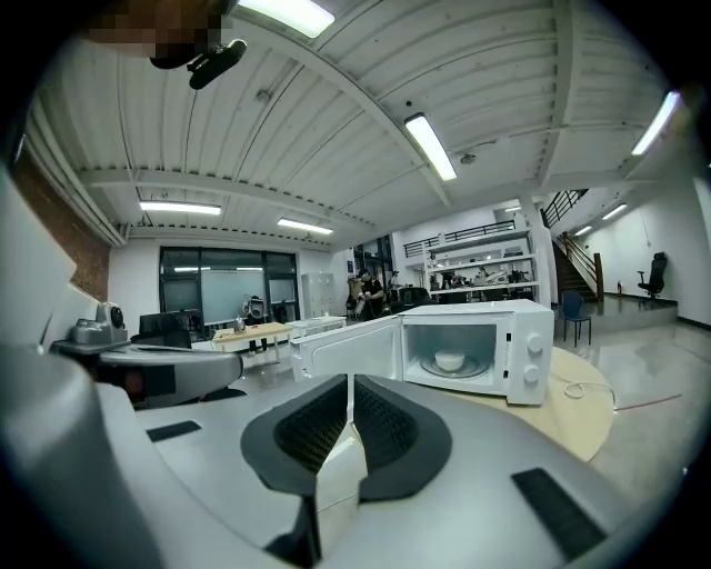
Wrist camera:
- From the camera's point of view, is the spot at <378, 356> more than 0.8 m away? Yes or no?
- no
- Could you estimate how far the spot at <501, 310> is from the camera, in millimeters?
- 348 mm
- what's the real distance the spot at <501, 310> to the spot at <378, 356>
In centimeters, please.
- 35.8 cm
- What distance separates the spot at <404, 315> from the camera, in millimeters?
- 538 mm
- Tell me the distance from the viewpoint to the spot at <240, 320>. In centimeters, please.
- 180.5 cm
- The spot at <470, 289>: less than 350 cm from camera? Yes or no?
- yes
